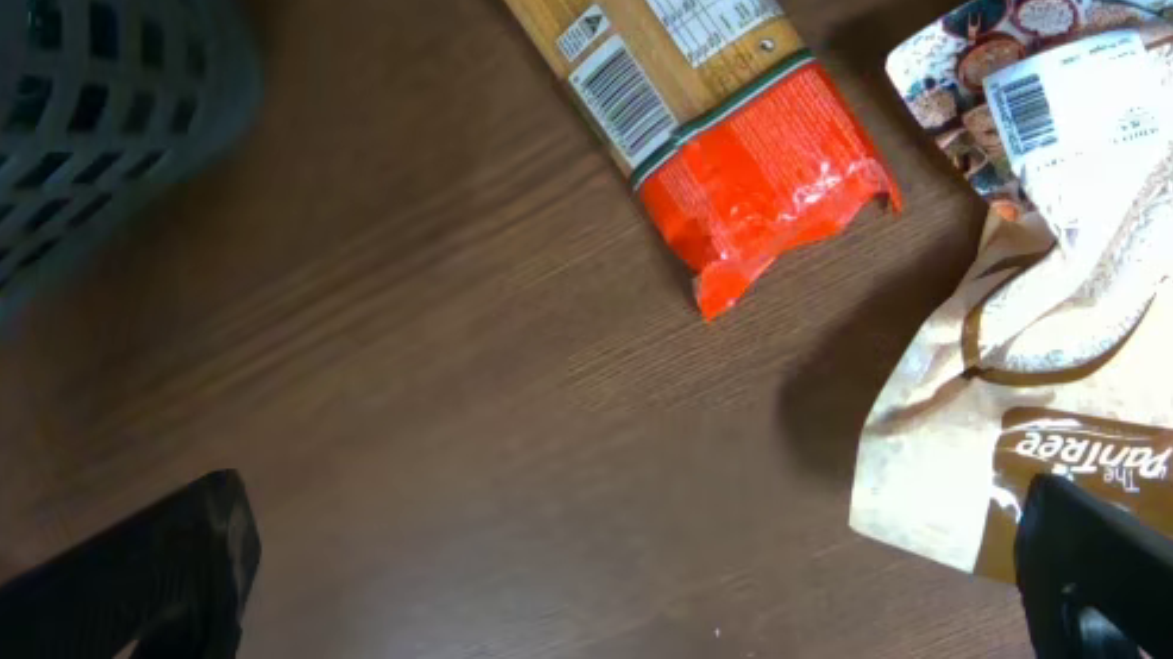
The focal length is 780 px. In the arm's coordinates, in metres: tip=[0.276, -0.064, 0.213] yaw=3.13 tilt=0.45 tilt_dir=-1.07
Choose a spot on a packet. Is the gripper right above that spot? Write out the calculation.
Packet: at (1107, 369)
Spot straight below the gripper: (767, 294)
Gap right in the picture ≈ 0.116 m
Gap up in the picture ≈ -0.020 m
Picture right, in the arm's axes = (cos(yaw), sin(yaw)) = (cos(3.13), sin(3.13)) = (-1.000, 0.012)
Picture up, in the arm's axes = (-sin(yaw), cos(yaw)) = (-0.012, -1.000)
Move = gap right × picture right + gap up × picture up = 0.116 × (-1.000, 0.012) + (-0.020) × (-0.012, -1.000) = (-0.116, 0.021) m
New position = tip + move = (0.276, -0.064) + (-0.116, 0.021) = (0.160, -0.043) m
Length of the move = √((-0.116)² + 0.021²) = 0.118 m
Lined up (within 0.02 m)? 0.118 ≥ 0.02, so no
